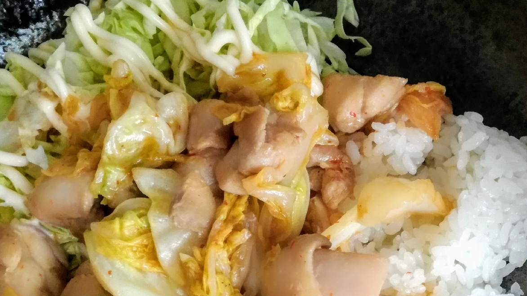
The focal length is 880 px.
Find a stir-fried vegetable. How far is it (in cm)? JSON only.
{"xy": [387, 205], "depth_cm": 25.2}
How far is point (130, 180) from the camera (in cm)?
24.8
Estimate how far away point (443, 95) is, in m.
0.27
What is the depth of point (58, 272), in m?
0.26
